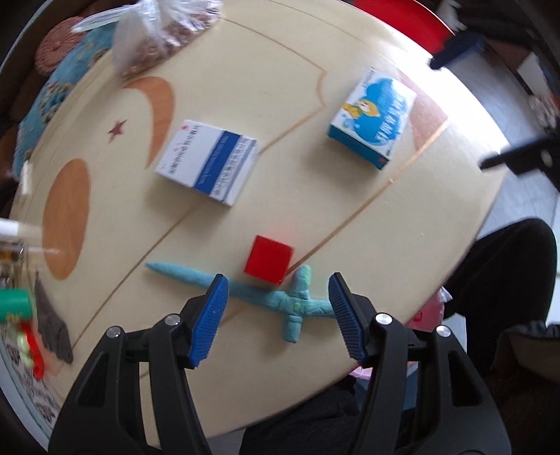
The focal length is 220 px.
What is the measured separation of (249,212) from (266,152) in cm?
5.9

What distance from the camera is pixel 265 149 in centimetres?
19.4

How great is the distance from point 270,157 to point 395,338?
0.572 ft

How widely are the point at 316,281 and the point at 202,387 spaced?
0.169 metres

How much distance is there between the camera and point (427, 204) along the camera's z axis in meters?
0.177

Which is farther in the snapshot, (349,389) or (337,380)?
(349,389)

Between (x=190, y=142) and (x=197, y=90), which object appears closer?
(x=190, y=142)

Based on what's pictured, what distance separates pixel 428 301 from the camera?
0.555 feet

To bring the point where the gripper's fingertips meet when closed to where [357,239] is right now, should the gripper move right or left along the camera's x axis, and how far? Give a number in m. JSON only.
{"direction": "right", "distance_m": 0.068}

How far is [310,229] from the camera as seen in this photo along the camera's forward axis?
0.182 m

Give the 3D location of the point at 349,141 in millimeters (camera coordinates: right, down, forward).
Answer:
(61, -74, 174)

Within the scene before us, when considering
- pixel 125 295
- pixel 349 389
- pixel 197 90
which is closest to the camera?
pixel 125 295

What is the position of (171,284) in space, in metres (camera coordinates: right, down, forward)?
(-0.105, 0.057, 0.185)

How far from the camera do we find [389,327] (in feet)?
0.222

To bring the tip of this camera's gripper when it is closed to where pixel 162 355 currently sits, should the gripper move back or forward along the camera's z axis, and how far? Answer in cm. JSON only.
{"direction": "back", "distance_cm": 7.7}

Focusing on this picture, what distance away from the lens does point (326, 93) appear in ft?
0.648

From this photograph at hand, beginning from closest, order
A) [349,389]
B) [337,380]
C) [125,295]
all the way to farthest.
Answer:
[337,380] → [125,295] → [349,389]

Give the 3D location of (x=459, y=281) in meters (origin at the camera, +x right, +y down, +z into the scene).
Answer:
(0.411, 0.128, 0.354)

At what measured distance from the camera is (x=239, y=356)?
172 mm

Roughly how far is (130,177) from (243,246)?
0.163 m

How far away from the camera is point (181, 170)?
17.4 centimetres

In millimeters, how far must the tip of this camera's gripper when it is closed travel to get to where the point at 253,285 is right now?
56

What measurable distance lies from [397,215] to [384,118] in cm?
9.2

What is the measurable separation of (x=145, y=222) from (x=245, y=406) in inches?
8.72

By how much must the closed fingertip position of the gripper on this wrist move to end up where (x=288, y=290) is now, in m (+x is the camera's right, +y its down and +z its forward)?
(0.007, 0.017, 0.035)

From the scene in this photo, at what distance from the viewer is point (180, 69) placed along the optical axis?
0.221 metres

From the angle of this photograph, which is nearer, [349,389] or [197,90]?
[197,90]
